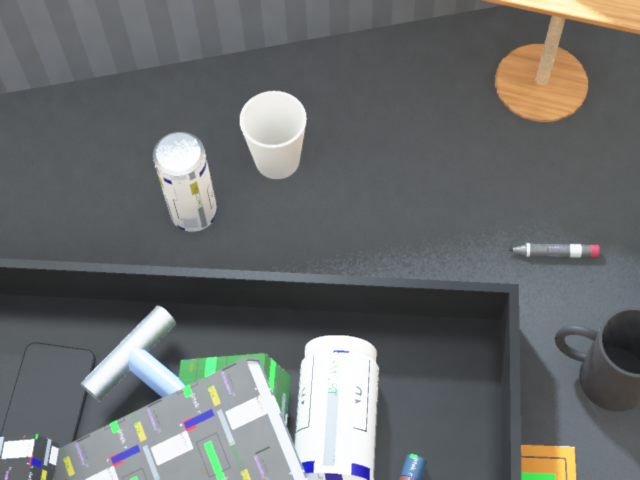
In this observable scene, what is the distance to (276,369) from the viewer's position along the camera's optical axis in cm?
113.0

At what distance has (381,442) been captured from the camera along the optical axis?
1.161m

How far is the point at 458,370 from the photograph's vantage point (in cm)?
119.4

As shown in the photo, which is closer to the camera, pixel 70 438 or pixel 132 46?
pixel 70 438

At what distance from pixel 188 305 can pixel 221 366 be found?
0.436 ft

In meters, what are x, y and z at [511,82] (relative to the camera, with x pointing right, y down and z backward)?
(0.227, -0.187, -1.350)

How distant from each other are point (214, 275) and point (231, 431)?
20.3cm

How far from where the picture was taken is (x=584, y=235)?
1266 millimetres

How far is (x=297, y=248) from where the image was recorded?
49.88 inches

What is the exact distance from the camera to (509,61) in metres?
1.363

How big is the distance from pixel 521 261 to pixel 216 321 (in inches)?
13.40

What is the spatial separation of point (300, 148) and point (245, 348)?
0.765ft

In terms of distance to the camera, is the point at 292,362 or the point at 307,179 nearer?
the point at 292,362

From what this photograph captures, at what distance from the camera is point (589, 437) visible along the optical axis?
1.163 metres

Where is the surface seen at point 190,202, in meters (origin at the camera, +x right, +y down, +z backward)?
(-0.138, -0.040, -1.214)

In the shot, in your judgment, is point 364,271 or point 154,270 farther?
point 364,271

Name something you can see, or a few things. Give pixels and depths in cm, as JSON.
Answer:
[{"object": "mug", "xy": [599, 369], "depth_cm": 111.6}, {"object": "cup", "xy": [274, 128], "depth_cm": 130.4}]

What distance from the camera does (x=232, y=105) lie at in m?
1.354
